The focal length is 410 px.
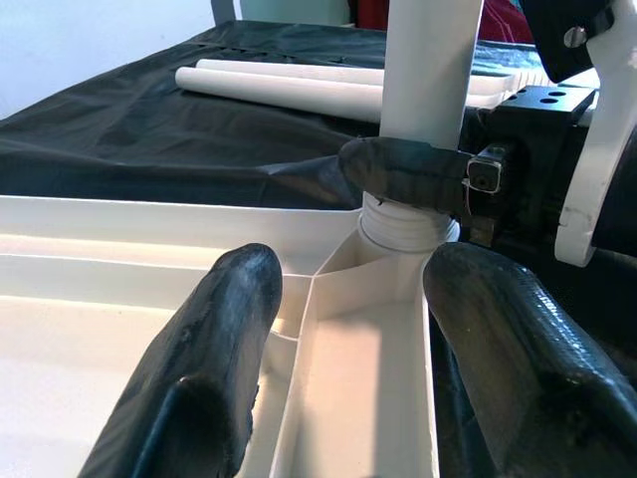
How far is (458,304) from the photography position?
83 millimetres

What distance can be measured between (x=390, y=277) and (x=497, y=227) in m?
0.064

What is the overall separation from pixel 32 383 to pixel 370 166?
18.7 centimetres

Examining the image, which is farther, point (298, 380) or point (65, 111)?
point (65, 111)

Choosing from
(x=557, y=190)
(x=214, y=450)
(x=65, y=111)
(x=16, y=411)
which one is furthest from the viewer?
(x=65, y=111)

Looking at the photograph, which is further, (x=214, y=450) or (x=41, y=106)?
(x=41, y=106)

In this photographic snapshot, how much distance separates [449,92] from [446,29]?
0.076 ft

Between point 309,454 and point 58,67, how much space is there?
59.6 centimetres

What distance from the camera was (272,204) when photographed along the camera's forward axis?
1.015ft

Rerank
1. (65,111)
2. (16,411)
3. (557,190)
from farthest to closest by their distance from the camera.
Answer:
(65,111) → (16,411) → (557,190)

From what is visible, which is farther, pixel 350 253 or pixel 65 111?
pixel 65 111

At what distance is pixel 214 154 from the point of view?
39.1 cm

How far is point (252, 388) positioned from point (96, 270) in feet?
0.576

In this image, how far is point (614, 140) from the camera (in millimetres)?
117

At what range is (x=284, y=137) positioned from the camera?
0.401m

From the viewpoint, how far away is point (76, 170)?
360mm

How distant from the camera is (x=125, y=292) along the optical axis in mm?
214

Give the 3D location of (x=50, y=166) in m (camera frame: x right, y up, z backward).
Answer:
(-0.258, 0.070, -0.376)

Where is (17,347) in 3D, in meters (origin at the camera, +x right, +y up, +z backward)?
(-0.156, -0.054, -0.203)

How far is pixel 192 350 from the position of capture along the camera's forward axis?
0.060m

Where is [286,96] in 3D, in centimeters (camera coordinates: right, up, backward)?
(-4.0, 15.8, -43.7)

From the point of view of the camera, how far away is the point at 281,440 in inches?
5.86

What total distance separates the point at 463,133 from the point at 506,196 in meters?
0.043
